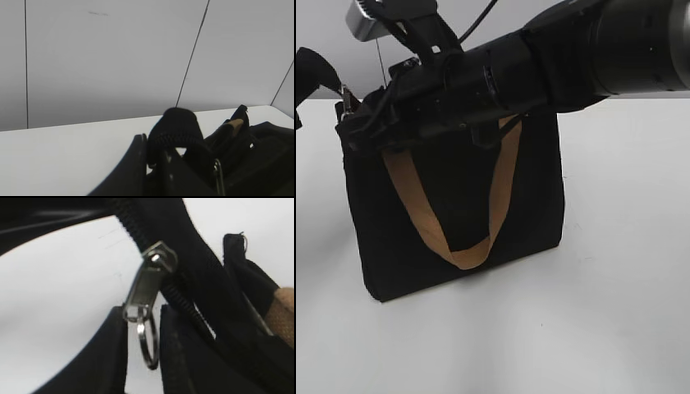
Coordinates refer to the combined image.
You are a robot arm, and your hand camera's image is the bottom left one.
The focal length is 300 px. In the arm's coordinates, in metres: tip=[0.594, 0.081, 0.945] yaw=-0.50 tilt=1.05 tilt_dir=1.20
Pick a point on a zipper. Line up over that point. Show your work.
Zipper: at (150, 282)
Spot straight below the gripper: (144, 331)
Gap right in the image ≈ 0.007 m
Gap up in the image ≈ 0.007 m
Image right, in the arm's axes = (cos(yaw), sin(yaw)) = (cos(-0.50), sin(-0.50)) = (0.878, -0.479)
Image up, in the arm's axes = (-sin(yaw), cos(yaw)) = (0.479, 0.878)
Move = gap right × image right + gap up × image up = 0.007 × (0.878, -0.479) + 0.007 × (0.479, 0.878) = (0.009, 0.003) m
Target = tip + move = (0.594, 0.081) + (0.009, 0.003) = (0.603, 0.084) m
Length of the move = √(0.009² + 0.003²) = 0.009 m
Lined up before moving (within 0.02 m)? 0.009 < 0.02, so yes
